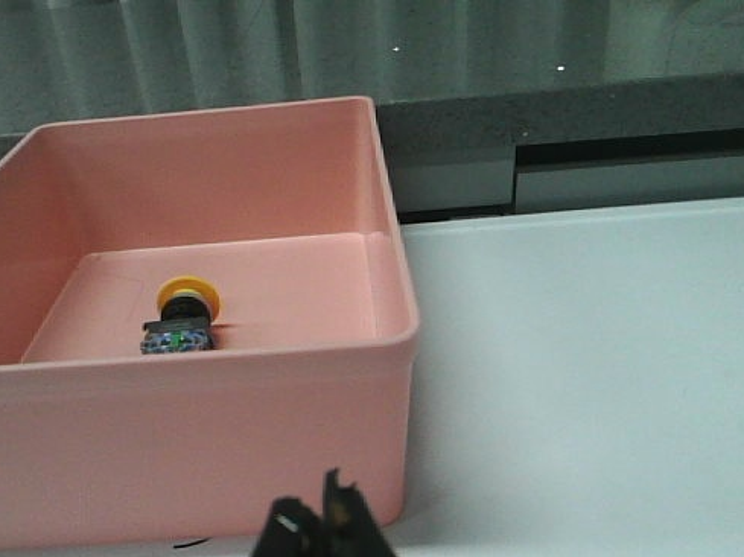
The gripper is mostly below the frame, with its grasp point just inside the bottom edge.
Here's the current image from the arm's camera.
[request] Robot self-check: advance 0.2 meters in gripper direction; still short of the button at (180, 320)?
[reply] yep
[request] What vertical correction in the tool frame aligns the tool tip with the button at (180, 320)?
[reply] 0.063 meters down
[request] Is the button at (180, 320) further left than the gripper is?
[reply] yep
